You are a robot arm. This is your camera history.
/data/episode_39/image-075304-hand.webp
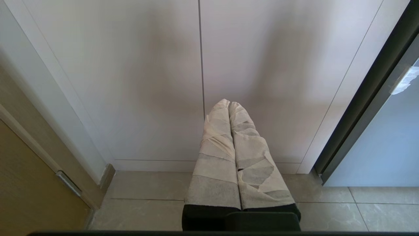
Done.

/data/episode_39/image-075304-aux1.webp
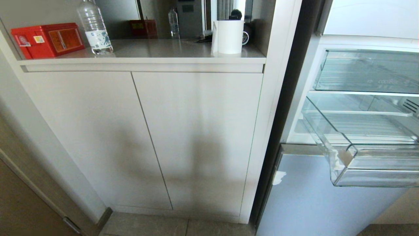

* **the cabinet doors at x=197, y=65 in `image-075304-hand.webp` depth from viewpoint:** 674 millimeters.
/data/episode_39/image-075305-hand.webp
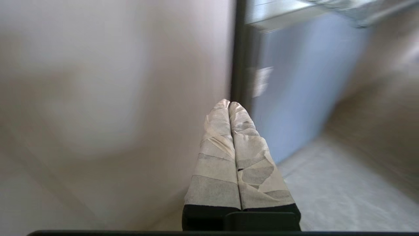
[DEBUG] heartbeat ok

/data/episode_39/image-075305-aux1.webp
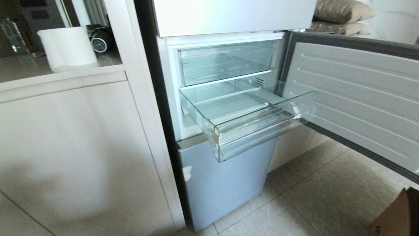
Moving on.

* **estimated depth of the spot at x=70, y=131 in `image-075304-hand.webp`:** 786 millimeters.
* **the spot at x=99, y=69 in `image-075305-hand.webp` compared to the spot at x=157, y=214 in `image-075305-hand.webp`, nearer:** The spot at x=99, y=69 in `image-075305-hand.webp`.
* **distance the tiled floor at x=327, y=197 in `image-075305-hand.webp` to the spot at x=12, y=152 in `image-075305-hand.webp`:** 1170 millimeters.
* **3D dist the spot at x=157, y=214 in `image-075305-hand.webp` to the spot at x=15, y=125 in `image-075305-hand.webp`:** 664 millimeters.
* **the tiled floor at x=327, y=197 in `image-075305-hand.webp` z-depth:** 1035 millimeters.
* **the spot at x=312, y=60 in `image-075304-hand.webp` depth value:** 656 millimeters.
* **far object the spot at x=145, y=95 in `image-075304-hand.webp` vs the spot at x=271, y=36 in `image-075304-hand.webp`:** The spot at x=145, y=95 in `image-075304-hand.webp`.
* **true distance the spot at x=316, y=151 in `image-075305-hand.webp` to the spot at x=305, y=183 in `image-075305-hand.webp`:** 226 millimeters.
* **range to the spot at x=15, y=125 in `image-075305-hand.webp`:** 387 millimeters.
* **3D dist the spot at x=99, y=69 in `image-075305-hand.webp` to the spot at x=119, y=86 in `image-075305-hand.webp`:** 52 millimeters.
